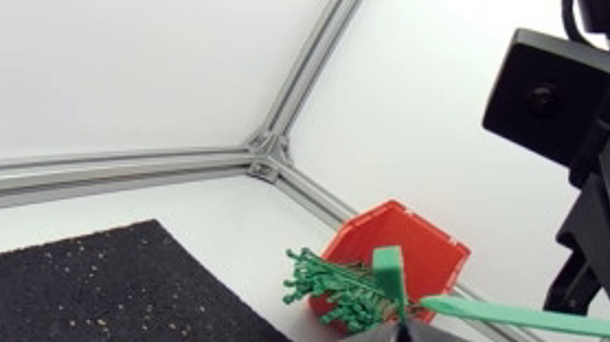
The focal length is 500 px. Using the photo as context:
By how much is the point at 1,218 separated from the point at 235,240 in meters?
0.320

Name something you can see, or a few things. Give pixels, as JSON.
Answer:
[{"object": "tie", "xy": [532, 316]}]

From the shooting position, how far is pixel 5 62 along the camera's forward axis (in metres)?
0.445

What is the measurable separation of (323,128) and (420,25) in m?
0.255

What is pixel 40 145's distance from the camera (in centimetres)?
54.3

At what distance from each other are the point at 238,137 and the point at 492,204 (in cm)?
45.8

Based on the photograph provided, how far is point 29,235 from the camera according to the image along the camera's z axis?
46.5 cm

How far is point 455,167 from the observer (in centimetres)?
80.2

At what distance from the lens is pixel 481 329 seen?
2.478ft

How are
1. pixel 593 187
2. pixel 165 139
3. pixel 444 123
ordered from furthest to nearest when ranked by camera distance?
pixel 444 123 > pixel 165 139 > pixel 593 187

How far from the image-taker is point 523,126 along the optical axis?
0.628ft

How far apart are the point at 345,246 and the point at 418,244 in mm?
164

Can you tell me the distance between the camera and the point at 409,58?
830mm

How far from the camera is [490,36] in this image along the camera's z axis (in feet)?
2.492

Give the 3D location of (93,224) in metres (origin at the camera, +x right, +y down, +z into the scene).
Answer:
(-0.249, 0.058, 0.542)

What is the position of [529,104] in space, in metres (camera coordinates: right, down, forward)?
(0.090, -0.028, 0.186)

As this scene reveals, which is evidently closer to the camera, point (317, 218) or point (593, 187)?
point (593, 187)

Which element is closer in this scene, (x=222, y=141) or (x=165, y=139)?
(x=165, y=139)
